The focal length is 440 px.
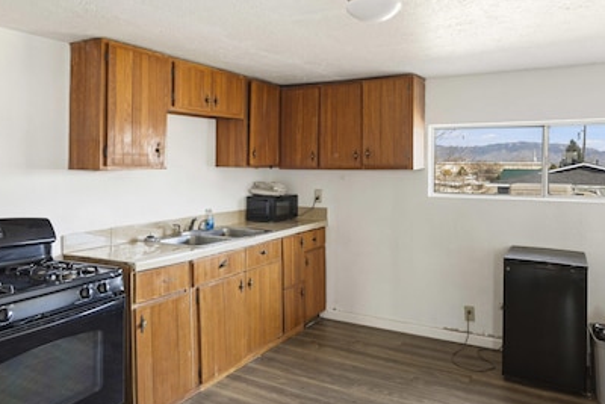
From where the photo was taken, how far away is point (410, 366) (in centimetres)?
331

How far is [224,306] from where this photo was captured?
3181mm

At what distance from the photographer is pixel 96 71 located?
270 centimetres

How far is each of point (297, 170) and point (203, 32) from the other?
2.08m

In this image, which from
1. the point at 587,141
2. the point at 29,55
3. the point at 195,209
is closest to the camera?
the point at 29,55

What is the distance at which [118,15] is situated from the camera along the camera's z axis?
2.27 m

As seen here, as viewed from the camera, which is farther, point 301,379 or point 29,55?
point 301,379

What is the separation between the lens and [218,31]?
8.12ft

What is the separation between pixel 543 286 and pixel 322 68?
222 cm

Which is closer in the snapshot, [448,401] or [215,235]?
[448,401]

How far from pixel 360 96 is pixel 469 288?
1842 mm

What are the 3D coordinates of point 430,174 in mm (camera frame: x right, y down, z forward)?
(1121, -242, 3773)

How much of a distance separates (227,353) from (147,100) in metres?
1.80

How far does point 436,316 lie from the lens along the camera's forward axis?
3790 mm

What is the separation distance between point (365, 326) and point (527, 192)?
1855 mm

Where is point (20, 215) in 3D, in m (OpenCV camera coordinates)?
(-1.58, 0.06, 2.67)

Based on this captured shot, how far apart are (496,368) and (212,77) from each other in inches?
120

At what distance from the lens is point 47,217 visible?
279 cm

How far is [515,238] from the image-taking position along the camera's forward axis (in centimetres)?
339

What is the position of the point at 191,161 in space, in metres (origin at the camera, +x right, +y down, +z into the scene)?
(-0.90, -0.35, 3.71)

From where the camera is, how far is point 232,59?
319 centimetres

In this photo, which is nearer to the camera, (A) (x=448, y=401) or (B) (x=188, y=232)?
(A) (x=448, y=401)

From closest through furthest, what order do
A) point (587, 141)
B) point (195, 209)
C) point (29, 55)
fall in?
1. point (29, 55)
2. point (587, 141)
3. point (195, 209)
